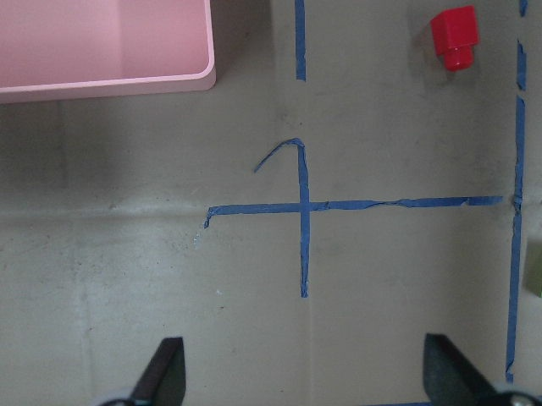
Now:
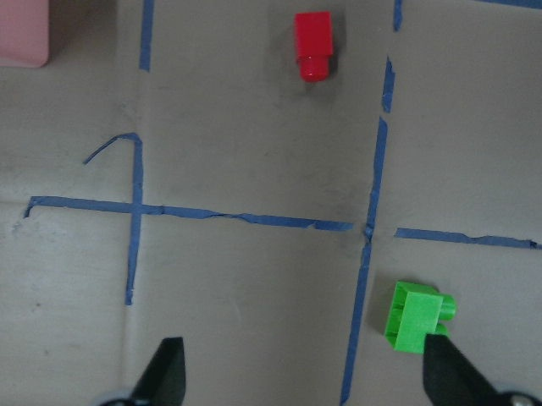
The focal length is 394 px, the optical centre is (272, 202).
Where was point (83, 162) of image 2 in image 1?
[253, 171]
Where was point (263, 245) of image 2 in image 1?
[422, 227]
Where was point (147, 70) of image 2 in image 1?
[304, 80]
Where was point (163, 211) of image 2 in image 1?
[328, 206]
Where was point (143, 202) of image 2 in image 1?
[310, 200]
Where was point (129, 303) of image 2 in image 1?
[305, 295]
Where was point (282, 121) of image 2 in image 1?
[429, 110]
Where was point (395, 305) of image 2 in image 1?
out of view
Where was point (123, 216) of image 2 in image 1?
[293, 215]
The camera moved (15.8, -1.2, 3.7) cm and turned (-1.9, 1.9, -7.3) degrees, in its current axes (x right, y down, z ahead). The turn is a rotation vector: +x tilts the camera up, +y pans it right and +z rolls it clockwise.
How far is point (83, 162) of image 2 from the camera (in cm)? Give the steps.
In image 1: (253, 171)
Lens distortion: small
Without the rotation = (253, 171) rotated by (1.9, -1.9, 7.3) degrees = (245, 155)
Shift in x = 245 - 83 = 162 px
Pixels from centre = 245 - 272 = -27 px
Depth = (focal length * move right - pixels from centre * move ahead) / shift = (394 * 15.8 - (-27) * 3.7) / 162 = (6225.2 - (-99.9)) / 162 = 6325.1 / 162 = 39.0 cm
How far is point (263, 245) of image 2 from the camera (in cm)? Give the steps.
In image 1: (422, 227)
Lens distortion: small
Without the rotation = (422, 227) rotated by (1.9, -1.9, 7.3) degrees = (403, 231)
Shift in x = 403 - 263 = 140 px
Pixels from centre = 403 - 272 = 131 px
Depth = (focal length * move right - pixels from centre * move ahead) / shift = (394 * 15.8 - 131 * 3.7) / 140 = (6225.2 - 484.7) / 140 = 5740.5 / 140 = 41.0 cm
